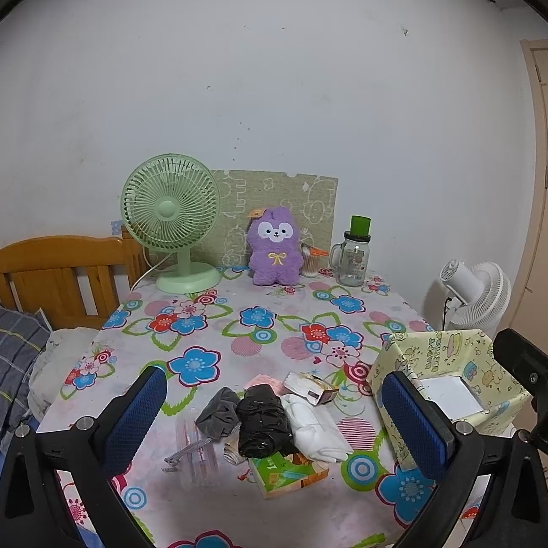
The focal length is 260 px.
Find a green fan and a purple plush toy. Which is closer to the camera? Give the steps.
Green fan: pixel (170, 194), depth ≈ 45.2 cm
Purple plush toy: pixel (275, 259), depth ≈ 63.5 cm
Comparison: 45.2 < 63.5
Closer: green fan
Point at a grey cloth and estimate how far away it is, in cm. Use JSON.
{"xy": [217, 419], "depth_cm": 24.2}
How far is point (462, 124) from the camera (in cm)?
59.6
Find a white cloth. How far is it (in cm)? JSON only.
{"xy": [318, 438], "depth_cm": 22.0}
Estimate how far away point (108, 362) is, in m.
0.357
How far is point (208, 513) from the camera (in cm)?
18.0
